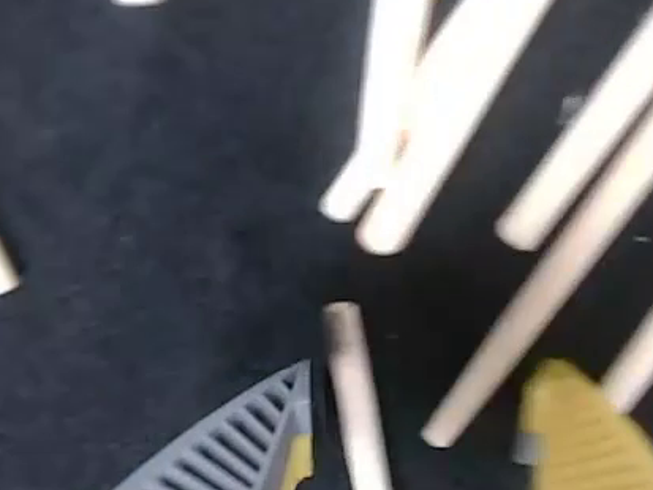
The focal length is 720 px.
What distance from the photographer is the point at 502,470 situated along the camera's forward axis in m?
0.121

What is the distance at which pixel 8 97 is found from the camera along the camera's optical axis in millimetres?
95

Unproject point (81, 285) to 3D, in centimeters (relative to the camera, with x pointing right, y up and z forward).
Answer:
(-3.6, -0.6, 10.8)

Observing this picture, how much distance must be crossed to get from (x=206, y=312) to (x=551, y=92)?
5.8cm

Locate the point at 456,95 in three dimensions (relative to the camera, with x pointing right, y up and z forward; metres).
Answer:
(0.016, 0.019, 0.090)

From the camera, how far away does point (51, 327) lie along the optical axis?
0.112 meters

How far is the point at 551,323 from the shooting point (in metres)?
0.107

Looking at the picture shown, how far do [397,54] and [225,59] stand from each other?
22 millimetres

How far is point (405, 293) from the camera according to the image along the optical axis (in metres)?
0.106

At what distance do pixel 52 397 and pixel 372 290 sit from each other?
0.056m

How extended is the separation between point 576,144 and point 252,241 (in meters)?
0.046

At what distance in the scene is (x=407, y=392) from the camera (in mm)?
114

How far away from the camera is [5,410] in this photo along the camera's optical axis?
0.395 ft

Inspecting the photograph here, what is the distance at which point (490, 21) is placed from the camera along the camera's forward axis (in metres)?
0.086

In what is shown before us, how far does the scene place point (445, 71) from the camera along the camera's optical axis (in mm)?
88

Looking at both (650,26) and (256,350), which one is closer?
(650,26)

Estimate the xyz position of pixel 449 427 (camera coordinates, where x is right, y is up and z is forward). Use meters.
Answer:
(0.020, -0.030, 0.117)

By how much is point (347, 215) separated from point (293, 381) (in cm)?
3.0

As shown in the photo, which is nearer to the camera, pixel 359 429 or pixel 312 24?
pixel 312 24
